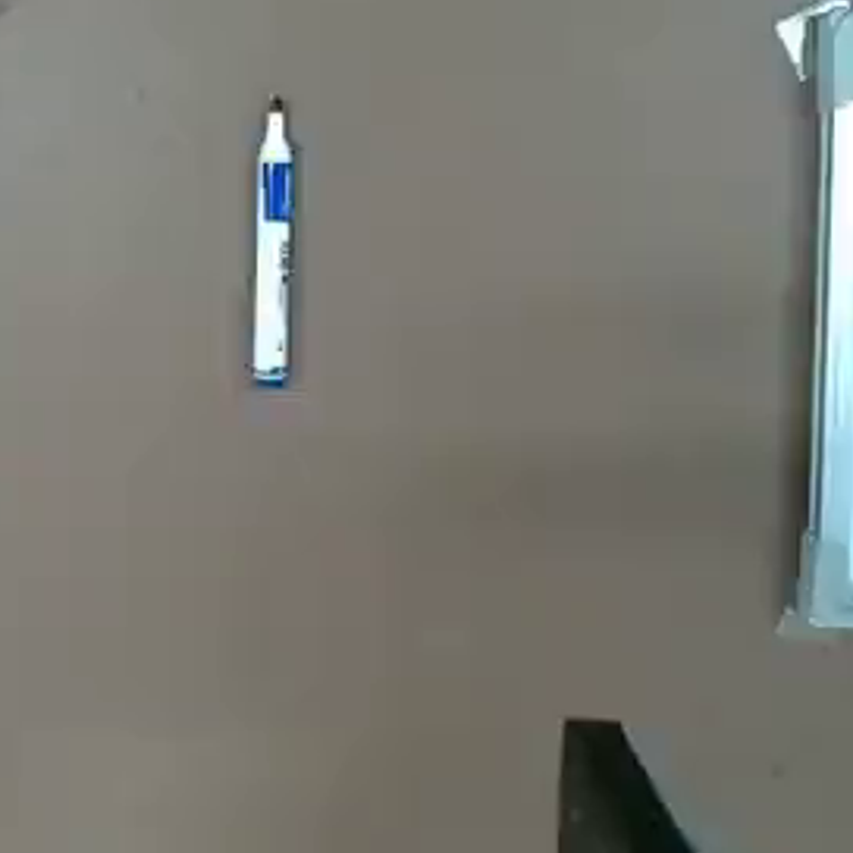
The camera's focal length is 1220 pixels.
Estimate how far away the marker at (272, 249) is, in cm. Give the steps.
True span ~ 13.6 cm
Edge pixels: (270, 384), (276, 99)
Apparent span = sqrt((276 - 270)**2 + (384 - 99)**2) = 285 px
Distance from the camera = focal length * true span / apparent span = 1220 * 13.6 / 285 = 58.2 cm
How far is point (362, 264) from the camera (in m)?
0.588
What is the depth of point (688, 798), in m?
0.615
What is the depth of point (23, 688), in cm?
61.8
